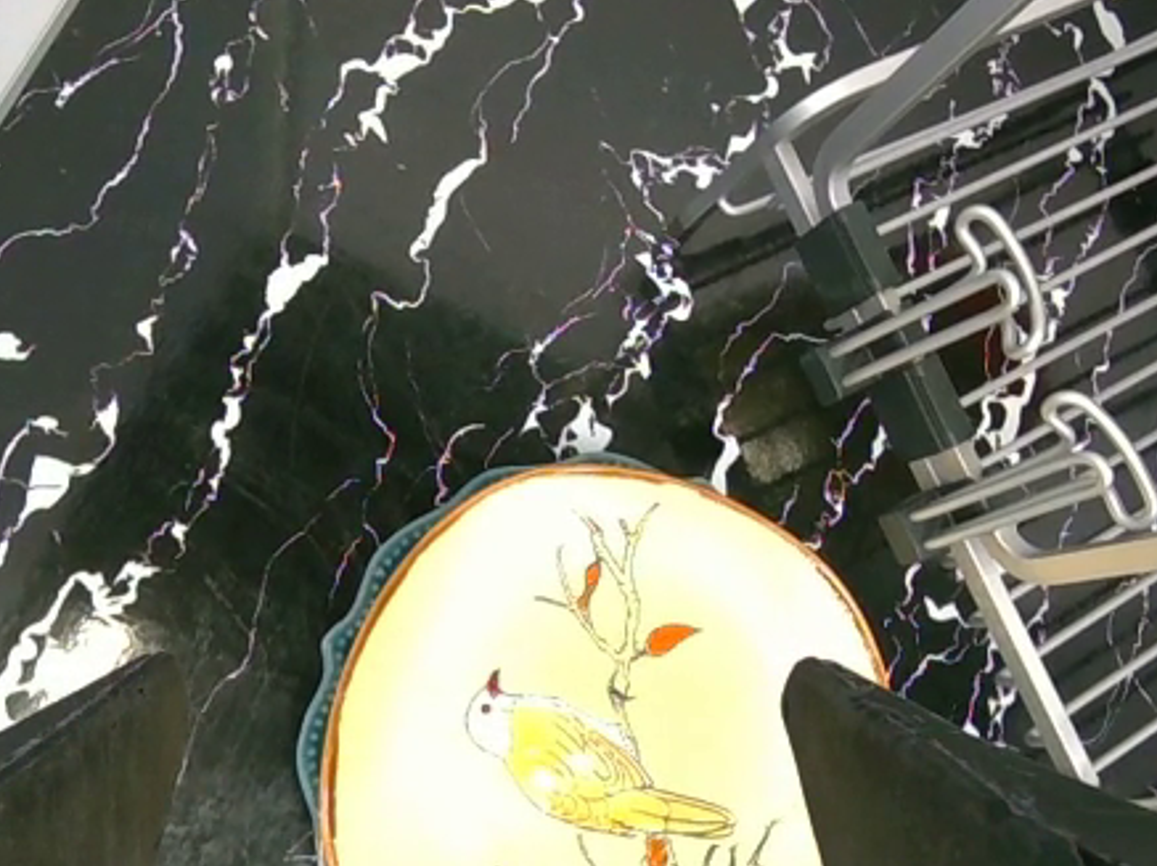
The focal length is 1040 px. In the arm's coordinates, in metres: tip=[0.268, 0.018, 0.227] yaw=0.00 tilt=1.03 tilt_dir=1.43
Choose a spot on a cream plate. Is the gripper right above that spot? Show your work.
Cream plate: pixel (570, 859)
Going straight down, the gripper lands at: (366, 694)
Offset right in the picture ≈ 0.073 m
Offset up in the picture ≈ -0.054 m
Picture right, in the arm's axes = (cos(yaw), sin(yaw)) = (cos(0.00), sin(0.00)) = (1.000, 0.000)
Picture up, in the arm's axes = (-sin(yaw), cos(yaw)) = (0.000, 1.000)
Move = offset right × picture right + offset up × picture up = 0.073 × (1.000, 0.000) + (-0.054) × (0.000, 1.000) = (0.073, -0.054) m
Goal = tip + move = (0.268, 0.018) + (0.073, -0.054) = (0.341, -0.036) m
Length of the move = √(0.073² + (-0.054)²) = 0.091 m
Lined up (within 0.02 m)? 0.091 ≥ 0.02, so no
